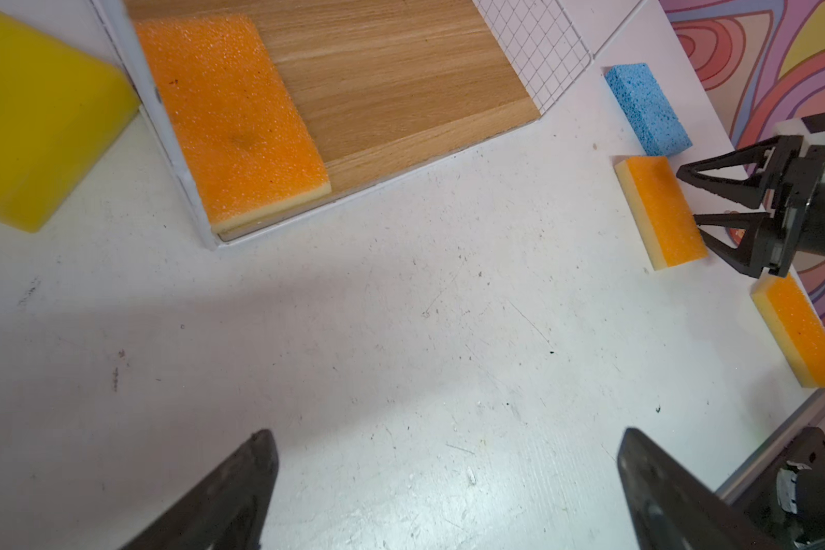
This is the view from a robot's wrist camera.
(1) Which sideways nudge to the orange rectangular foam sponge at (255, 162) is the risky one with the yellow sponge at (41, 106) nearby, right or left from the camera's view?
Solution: left
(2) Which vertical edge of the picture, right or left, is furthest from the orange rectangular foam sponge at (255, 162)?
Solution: right
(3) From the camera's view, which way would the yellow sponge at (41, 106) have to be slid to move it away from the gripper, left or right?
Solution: left
